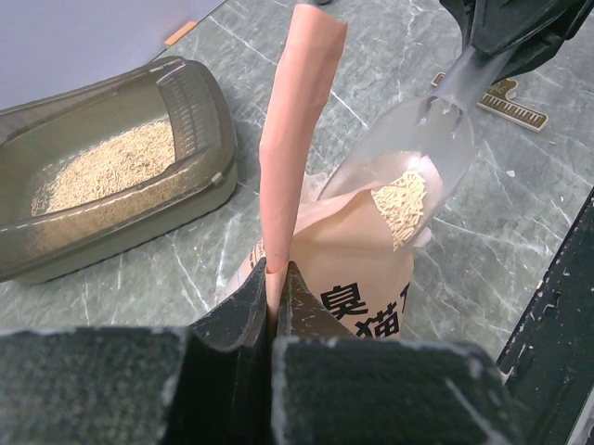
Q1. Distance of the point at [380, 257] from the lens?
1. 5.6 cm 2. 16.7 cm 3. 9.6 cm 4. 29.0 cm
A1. 2

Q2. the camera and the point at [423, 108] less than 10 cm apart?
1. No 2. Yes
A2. 1

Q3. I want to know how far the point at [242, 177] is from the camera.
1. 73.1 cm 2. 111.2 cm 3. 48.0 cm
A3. 3

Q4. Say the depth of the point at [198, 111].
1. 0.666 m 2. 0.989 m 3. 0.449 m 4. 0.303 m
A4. 3

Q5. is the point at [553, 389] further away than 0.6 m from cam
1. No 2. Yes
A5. 1

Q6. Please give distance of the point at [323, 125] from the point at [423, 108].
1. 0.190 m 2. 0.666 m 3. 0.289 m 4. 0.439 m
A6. 3

